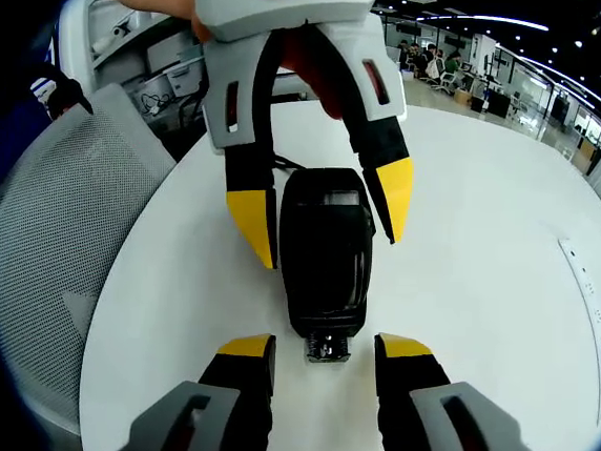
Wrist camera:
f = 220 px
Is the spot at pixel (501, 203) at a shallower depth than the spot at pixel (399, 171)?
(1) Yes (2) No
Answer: 2
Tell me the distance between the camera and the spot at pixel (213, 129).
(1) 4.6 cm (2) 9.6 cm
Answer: 2
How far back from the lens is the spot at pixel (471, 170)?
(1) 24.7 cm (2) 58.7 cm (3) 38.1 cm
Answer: 1
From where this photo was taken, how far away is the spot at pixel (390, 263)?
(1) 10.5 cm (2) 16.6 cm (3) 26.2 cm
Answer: 2
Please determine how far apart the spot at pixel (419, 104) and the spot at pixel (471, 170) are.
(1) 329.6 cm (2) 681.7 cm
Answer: 1
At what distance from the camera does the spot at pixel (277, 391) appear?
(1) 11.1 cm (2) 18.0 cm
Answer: 1
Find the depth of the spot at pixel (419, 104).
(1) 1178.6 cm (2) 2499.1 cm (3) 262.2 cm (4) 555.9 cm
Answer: 3
